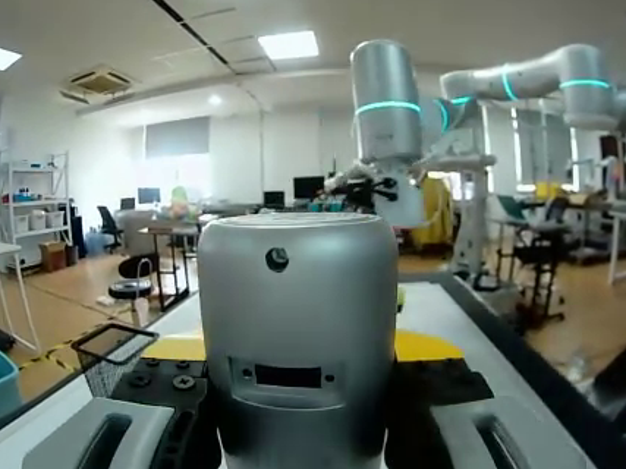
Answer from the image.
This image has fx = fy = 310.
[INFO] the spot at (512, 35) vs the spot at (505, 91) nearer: the spot at (505, 91)
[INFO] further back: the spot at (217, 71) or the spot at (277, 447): the spot at (217, 71)
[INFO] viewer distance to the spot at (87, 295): 2.56 m
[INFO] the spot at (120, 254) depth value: 4.51 m
